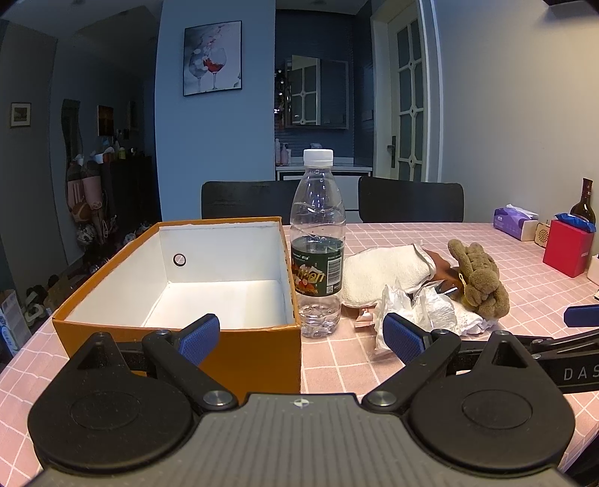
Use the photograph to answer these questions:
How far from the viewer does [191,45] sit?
4.918 feet

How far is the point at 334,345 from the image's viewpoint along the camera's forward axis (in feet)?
1.04

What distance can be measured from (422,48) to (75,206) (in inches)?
120.65

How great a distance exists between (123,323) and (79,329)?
5.39 inches

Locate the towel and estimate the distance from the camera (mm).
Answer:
(381, 271), 399 mm

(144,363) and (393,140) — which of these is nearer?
(144,363)

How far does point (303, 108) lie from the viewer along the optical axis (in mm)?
2276

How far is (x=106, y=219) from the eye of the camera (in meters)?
2.37

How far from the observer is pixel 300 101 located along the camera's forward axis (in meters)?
2.24

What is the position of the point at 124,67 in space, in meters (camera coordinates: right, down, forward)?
(-2.221, -2.305, 2.434)

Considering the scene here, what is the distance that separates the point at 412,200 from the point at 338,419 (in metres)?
0.94

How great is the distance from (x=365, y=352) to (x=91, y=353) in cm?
28.7

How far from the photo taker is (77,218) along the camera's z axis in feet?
6.60

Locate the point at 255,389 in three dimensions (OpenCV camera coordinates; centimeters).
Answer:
(-3.3, 10.4, 18.8)

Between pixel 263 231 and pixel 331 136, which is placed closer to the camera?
pixel 263 231

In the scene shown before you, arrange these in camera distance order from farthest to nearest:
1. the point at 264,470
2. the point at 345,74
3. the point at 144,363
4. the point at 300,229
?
the point at 345,74 → the point at 300,229 → the point at 144,363 → the point at 264,470

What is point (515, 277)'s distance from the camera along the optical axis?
1.498ft

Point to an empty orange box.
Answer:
(249, 356)

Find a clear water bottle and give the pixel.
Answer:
[317,247]

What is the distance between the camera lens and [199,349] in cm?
10.4
